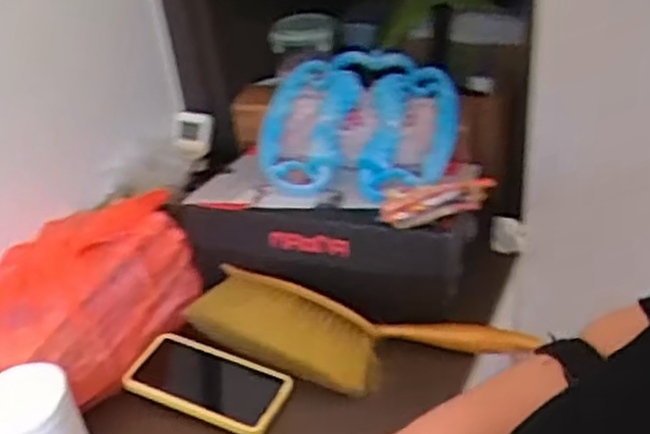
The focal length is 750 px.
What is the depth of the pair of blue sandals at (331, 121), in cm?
95.8
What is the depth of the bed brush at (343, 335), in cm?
83.4
